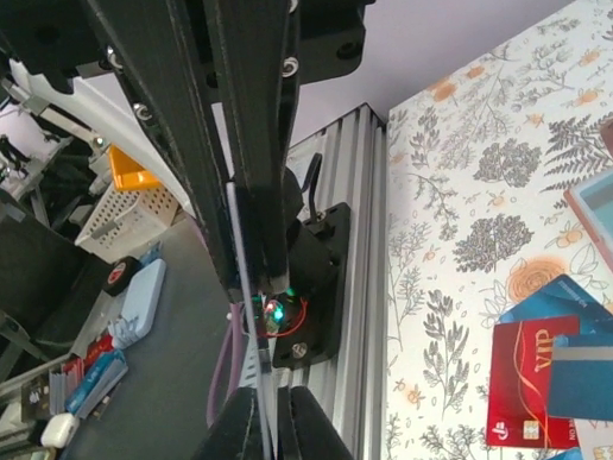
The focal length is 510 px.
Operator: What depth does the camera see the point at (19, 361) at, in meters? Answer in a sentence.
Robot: The point at (19, 361) appears at a camera distance of 2.407 m.
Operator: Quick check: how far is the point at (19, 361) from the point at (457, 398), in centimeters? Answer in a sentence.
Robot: The estimated distance from the point at (457, 398) to the point at (19, 361) is 261.8 cm.
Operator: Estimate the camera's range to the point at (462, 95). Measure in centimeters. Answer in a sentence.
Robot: The z-distance from the camera to the point at (462, 95) is 58.5 cm.
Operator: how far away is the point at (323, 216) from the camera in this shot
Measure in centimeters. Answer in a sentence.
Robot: The z-distance from the camera to the point at (323, 216) is 58.4 cm.
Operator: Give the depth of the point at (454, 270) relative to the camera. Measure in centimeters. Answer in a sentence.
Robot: From the viewpoint of this photo, the point at (454, 270) is 42.4 cm away.
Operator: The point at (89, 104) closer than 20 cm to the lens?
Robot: No.
